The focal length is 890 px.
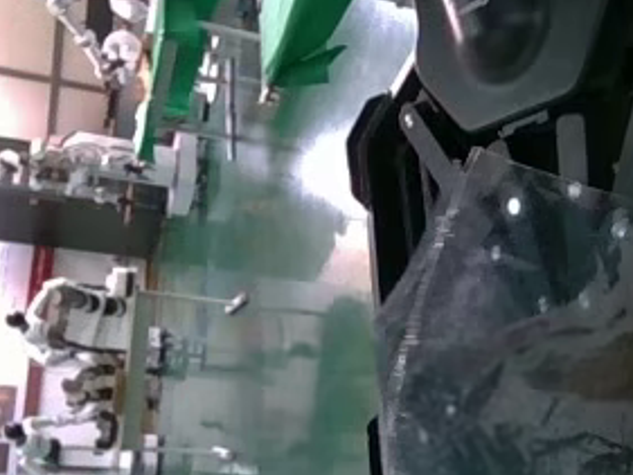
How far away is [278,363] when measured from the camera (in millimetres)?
4560

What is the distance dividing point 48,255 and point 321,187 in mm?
4030

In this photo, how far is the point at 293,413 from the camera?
416.4 cm

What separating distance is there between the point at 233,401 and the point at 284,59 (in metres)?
3.638

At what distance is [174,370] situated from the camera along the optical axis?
727.4 centimetres

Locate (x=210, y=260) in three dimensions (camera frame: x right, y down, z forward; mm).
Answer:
(-754, 176, 6520)

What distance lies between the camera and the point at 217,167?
6.823 meters

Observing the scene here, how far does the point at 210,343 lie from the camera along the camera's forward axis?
611.9 centimetres

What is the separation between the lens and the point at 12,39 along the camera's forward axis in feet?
25.063

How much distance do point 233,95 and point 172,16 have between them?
965 mm

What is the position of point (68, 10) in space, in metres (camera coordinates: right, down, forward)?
(-1.603, -1.463, 6.160)

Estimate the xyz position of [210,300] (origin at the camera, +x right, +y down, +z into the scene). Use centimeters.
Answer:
(-67.4, 41.6, 578.2)

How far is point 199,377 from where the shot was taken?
20.979ft

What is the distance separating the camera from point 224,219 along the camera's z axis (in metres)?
6.311

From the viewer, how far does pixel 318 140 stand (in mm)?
4400
